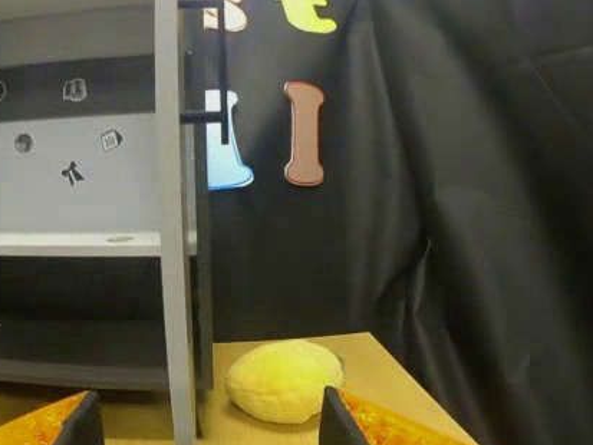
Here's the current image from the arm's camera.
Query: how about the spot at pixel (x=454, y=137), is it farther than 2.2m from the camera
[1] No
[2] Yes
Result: [1] No
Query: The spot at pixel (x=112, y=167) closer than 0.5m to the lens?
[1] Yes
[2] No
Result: [2] No
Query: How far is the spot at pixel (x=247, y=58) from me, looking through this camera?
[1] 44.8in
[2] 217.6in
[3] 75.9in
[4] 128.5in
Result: [1] 44.8in
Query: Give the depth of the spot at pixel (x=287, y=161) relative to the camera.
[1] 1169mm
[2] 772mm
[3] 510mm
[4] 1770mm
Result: [1] 1169mm
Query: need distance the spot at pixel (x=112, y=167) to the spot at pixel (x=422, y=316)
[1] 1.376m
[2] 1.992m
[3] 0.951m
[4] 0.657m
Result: [3] 0.951m
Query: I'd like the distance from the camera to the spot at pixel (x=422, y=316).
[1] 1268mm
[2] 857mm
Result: [1] 1268mm
